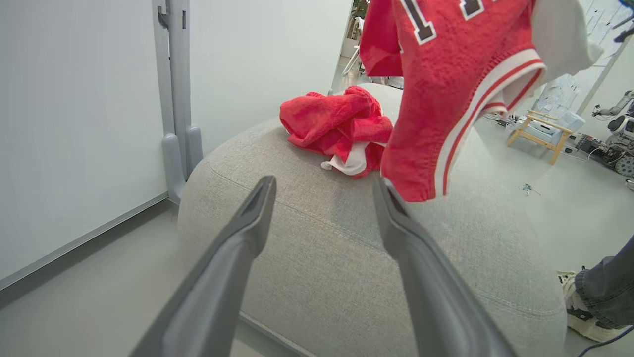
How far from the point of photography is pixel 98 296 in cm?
44.1

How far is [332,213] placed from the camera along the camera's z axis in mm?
297

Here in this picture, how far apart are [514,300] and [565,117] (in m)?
3.223

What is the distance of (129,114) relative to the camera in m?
0.464

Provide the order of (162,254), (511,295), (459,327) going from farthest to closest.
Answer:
(162,254) → (511,295) → (459,327)

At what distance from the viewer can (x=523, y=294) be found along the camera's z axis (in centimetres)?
24.7

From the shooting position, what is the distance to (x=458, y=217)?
31.0cm

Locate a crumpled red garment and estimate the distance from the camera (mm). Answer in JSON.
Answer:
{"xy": [337, 129], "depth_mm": 330}

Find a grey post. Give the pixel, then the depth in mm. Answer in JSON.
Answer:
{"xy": [173, 99], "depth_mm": 550}

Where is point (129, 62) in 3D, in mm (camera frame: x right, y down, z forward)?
(-345, -198, 429)

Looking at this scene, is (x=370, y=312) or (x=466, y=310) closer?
(x=466, y=310)

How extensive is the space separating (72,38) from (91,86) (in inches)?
2.97

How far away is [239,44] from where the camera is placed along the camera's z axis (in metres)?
0.654

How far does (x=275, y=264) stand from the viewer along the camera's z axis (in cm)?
30.0

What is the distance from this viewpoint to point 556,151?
7.925ft

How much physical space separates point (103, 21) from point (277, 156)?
0.361m

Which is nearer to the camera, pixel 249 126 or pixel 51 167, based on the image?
pixel 51 167

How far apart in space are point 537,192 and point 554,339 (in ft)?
6.876

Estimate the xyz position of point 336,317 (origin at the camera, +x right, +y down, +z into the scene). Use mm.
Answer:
(23, 178, 288)
